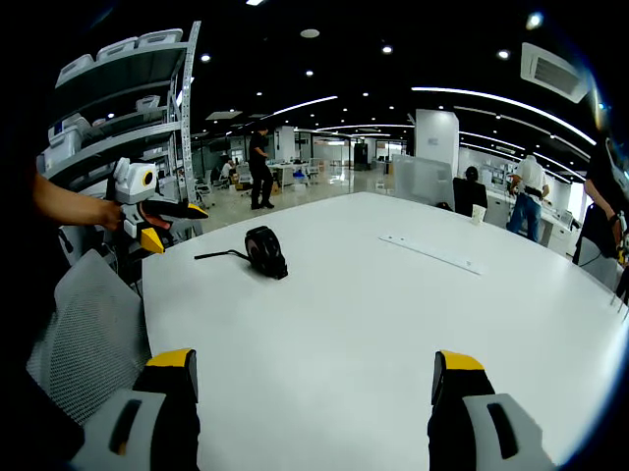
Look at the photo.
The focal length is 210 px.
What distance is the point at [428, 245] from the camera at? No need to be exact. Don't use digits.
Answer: Four hundred eighty-eight millimetres
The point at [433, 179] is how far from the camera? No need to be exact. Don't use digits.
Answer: One thousand one hundred seventy-six millimetres
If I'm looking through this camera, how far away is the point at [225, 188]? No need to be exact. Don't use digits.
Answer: Five thousand two hundred thirty-five millimetres
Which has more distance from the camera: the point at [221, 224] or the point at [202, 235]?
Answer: The point at [221, 224]
